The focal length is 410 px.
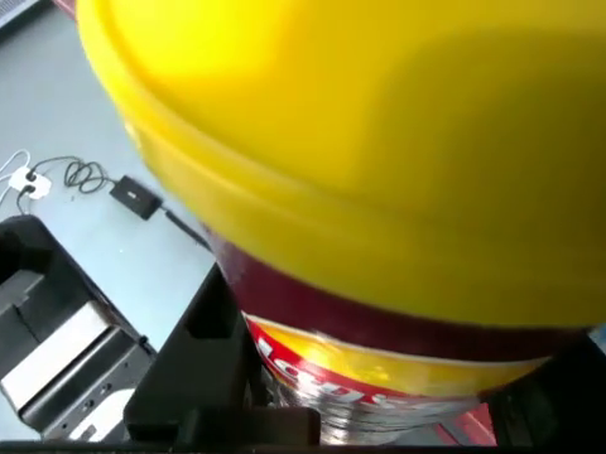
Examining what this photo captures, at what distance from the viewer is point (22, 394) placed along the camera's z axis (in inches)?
19.49

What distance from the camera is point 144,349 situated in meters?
0.53

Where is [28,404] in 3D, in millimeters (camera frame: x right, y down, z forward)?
(-312, 202, 490)

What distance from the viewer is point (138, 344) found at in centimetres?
52.6

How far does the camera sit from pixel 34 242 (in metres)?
0.59

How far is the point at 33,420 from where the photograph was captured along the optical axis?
0.48m

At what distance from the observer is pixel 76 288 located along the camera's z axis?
556 mm

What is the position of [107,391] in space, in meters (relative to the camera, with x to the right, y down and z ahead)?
(-0.230, 0.195, 0.502)

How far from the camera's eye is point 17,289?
55.8 cm

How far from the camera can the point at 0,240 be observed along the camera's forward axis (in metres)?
0.57

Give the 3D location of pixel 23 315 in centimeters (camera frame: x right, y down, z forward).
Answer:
(-35.1, 11.2, 54.2)

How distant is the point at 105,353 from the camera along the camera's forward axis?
1.704 feet
